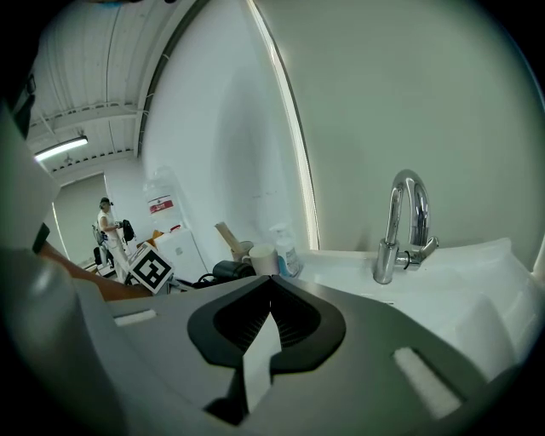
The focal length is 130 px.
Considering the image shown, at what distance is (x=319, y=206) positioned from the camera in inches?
18.99

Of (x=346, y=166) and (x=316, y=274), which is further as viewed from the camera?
(x=346, y=166)

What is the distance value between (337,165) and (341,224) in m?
0.216

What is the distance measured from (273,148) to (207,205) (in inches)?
19.95

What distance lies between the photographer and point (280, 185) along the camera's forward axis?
0.382 m

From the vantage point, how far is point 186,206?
33.74 inches

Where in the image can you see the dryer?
(230, 271)

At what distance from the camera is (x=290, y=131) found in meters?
0.401

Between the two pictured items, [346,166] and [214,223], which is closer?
[346,166]

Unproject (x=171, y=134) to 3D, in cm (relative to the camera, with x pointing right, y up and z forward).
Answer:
(-79.4, 62.1, 74.1)

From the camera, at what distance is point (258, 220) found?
0.481 m

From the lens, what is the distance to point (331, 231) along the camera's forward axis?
486 millimetres

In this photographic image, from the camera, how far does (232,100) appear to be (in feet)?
1.232

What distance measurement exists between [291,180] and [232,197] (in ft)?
0.892

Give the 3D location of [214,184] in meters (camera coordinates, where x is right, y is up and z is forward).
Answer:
(-0.287, 0.147, 0.575)

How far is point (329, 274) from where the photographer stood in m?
0.322

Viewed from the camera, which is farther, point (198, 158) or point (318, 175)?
point (198, 158)

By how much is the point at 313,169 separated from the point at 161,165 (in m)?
1.318
